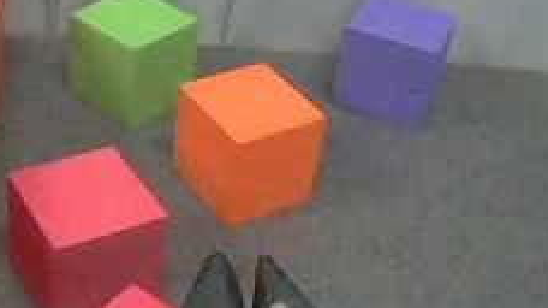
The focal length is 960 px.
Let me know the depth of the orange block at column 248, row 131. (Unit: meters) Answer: 0.520
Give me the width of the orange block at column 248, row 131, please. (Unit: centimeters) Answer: 9.3
